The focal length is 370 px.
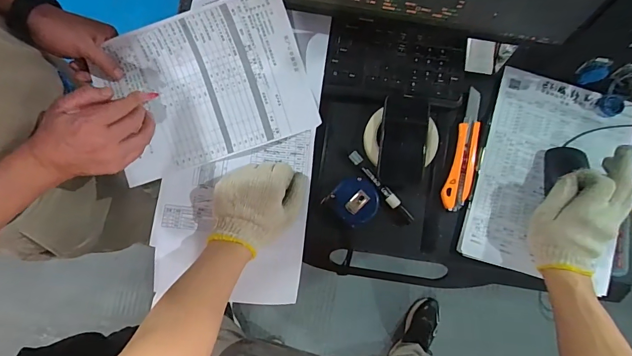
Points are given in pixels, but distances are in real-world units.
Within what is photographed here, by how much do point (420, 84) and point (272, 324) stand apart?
1.105 meters

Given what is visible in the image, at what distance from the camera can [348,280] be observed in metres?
1.418

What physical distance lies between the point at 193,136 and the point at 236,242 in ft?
0.588

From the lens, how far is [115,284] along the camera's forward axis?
1405 millimetres

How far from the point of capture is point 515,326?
1.227 metres

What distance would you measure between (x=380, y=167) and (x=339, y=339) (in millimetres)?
1006

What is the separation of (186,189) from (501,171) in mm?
467

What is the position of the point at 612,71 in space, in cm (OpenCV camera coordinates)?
(42.6, -15.3, 53.8)

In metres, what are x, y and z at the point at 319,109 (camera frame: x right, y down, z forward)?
(0.006, -0.104, 0.566)

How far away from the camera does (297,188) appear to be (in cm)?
53.1

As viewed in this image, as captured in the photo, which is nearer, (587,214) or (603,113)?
(587,214)

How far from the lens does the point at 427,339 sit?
131.6cm

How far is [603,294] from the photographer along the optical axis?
54.2 cm

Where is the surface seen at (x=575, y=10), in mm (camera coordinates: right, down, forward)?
(312, -201, 450)

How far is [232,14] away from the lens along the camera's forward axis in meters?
0.514

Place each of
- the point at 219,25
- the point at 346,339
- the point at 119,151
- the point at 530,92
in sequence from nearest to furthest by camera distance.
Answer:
1. the point at 119,151
2. the point at 219,25
3. the point at 530,92
4. the point at 346,339

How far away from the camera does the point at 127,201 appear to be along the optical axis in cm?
69.3

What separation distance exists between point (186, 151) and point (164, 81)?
10.7cm

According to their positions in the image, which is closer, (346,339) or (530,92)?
(530,92)

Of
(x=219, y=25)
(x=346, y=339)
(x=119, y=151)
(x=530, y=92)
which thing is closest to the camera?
(x=119, y=151)

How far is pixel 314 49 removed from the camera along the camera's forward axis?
0.555 metres

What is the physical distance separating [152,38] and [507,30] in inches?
19.22
